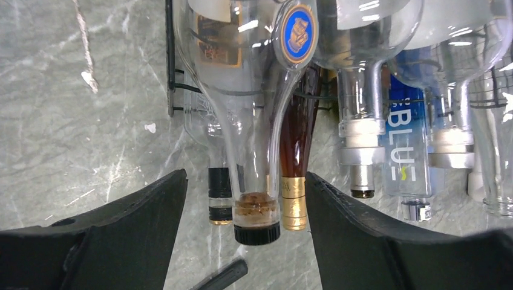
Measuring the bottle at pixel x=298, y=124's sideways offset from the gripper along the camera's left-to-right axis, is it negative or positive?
Positive
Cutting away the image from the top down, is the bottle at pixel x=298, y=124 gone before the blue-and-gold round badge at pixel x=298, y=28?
No
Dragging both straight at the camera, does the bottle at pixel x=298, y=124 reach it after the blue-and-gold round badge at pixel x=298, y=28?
Yes
